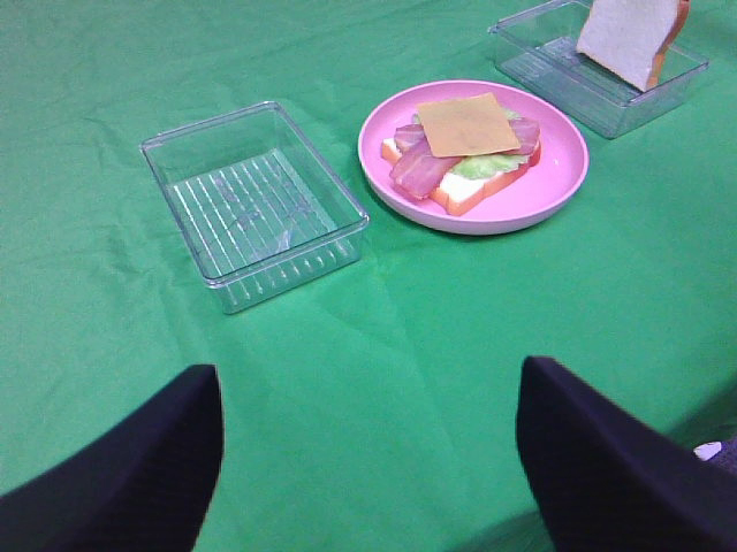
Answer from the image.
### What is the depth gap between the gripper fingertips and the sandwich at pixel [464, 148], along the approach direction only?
Around 41.7 centimetres

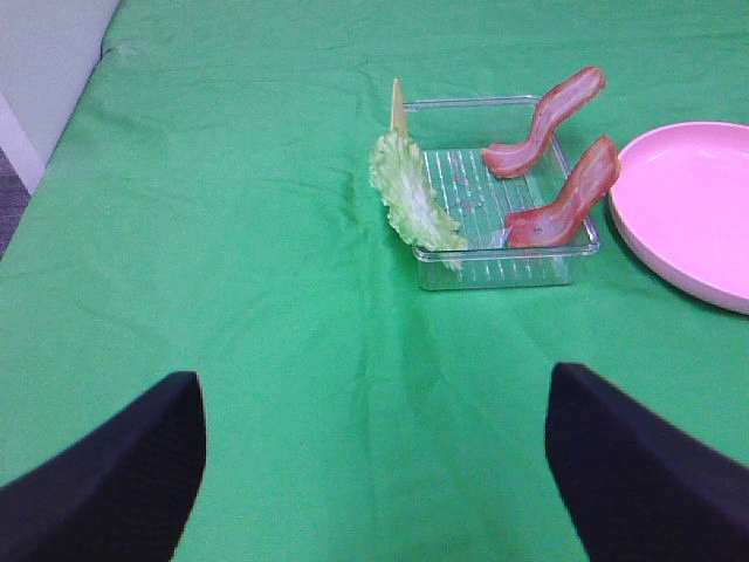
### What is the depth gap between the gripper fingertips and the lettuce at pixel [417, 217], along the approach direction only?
Around 30.4 centimetres

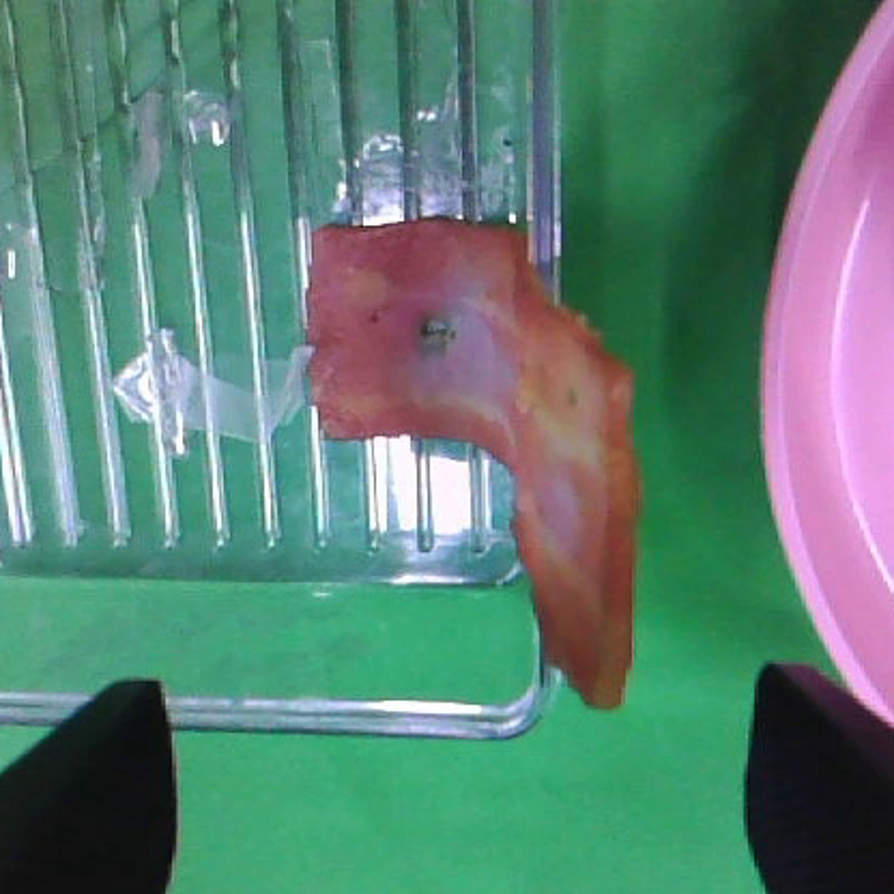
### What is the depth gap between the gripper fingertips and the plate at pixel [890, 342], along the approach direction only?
Around 8.2 centimetres

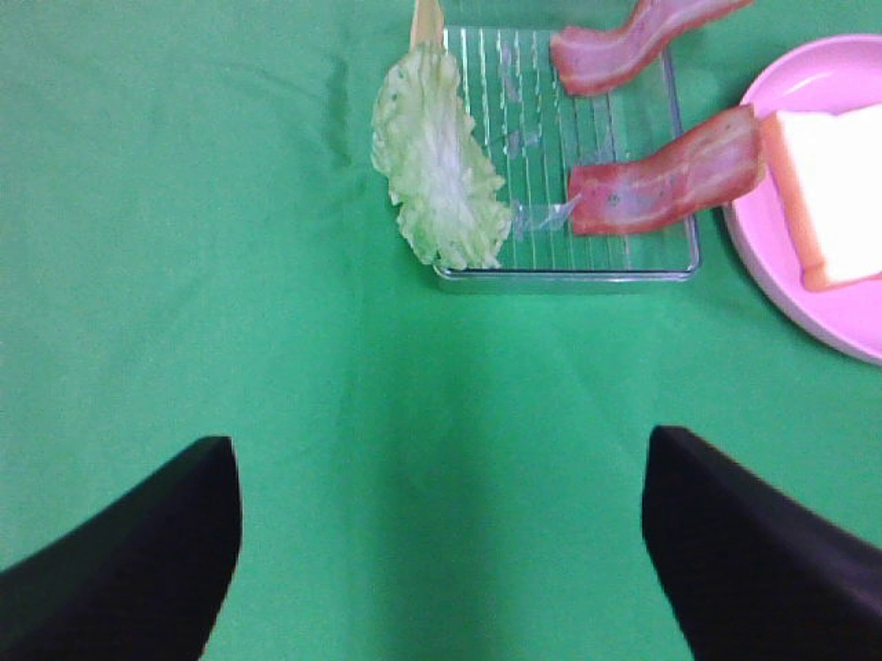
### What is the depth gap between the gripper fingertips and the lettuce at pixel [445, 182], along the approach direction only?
Around 23.1 centimetres

